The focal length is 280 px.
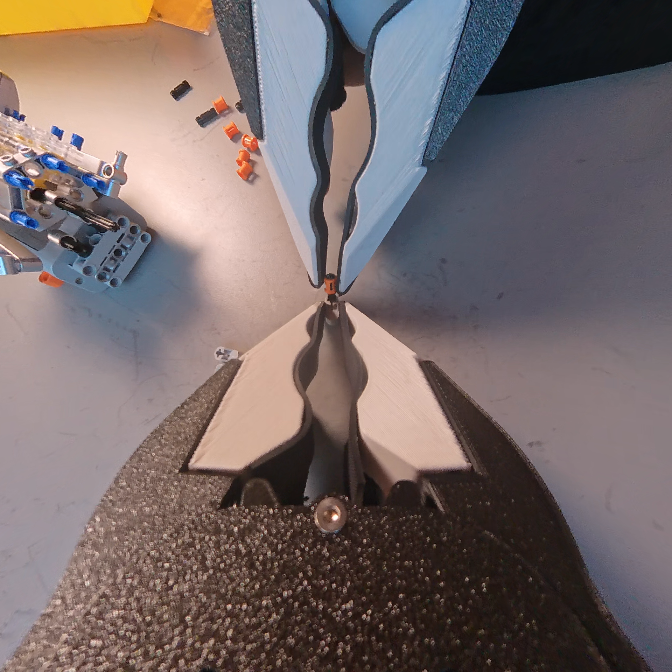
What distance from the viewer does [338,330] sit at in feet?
0.50

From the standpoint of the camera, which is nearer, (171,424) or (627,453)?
(171,424)

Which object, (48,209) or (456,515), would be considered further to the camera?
(48,209)

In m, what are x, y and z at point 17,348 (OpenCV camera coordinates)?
(-0.200, 0.008, 0.177)

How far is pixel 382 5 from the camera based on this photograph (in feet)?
0.31

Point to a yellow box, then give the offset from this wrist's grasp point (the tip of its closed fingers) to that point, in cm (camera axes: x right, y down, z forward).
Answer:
(65, 14), offset (-21.8, -24.4, 7.4)

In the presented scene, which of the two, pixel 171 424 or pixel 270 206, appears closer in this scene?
pixel 171 424

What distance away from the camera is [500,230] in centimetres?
15.4

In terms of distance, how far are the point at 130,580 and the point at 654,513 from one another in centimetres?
18.3

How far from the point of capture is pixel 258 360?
9.6 centimetres

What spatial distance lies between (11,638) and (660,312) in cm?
35.2

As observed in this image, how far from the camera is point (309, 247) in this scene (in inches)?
5.00

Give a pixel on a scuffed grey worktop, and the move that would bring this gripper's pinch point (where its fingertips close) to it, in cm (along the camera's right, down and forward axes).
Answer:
(545, 254), offset (11.0, -2.8, -0.5)

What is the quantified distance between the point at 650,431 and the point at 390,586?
153 millimetres

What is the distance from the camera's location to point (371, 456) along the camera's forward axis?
0.07 metres

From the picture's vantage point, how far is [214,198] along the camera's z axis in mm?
184

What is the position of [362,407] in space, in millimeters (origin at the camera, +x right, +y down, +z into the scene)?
(7, 20, 79)

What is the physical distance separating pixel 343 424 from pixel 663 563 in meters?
0.14

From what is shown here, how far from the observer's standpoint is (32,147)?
0.13m
